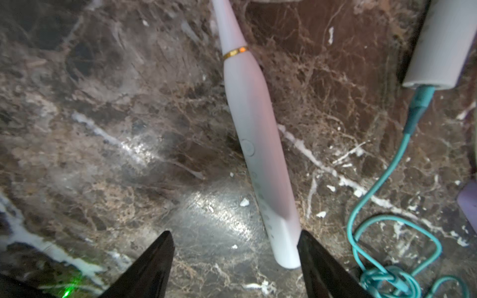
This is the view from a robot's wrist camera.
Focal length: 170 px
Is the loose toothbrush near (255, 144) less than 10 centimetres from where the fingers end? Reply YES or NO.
YES
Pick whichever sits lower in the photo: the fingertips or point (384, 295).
point (384, 295)
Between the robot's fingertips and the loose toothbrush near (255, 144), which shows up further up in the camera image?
the loose toothbrush near (255, 144)
